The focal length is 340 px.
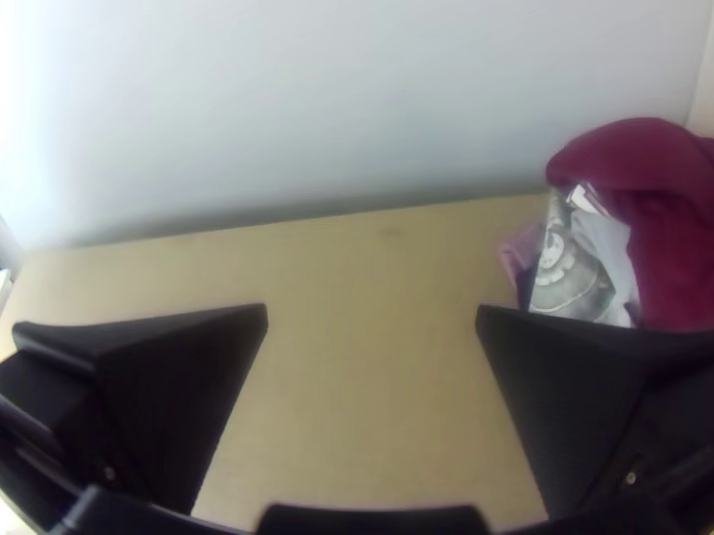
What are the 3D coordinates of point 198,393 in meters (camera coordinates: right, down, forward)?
(-0.038, 0.031, 0.072)

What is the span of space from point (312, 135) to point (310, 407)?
359 mm

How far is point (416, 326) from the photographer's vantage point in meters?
0.330

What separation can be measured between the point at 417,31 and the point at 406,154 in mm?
189

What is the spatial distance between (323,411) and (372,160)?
0.360m

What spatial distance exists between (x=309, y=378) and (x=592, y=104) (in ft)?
1.806

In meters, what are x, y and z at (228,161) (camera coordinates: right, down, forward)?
(-0.206, -0.162, 0.495)

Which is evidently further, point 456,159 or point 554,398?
point 456,159

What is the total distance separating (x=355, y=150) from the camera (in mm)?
479

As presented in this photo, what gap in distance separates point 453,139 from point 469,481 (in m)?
0.439

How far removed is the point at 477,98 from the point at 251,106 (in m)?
0.317

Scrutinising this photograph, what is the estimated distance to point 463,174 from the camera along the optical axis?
514 millimetres

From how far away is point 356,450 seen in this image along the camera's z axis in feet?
0.879

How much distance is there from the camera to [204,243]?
0.455 meters

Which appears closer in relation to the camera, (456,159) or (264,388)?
(264,388)

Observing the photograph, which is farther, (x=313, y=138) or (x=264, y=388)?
(x=313, y=138)

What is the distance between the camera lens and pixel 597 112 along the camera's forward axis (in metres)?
0.403

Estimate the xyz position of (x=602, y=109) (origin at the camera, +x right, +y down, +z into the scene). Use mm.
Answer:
(394, -243, 397)

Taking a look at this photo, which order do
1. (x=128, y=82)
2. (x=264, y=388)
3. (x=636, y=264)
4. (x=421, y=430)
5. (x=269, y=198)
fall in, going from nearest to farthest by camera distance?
(x=636, y=264) → (x=421, y=430) → (x=264, y=388) → (x=128, y=82) → (x=269, y=198)

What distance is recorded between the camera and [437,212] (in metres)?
0.415

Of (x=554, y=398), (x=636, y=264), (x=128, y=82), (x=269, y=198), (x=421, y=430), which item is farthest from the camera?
(x=269, y=198)

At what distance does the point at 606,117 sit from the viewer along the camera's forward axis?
0.407 meters

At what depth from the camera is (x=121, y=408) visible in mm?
46
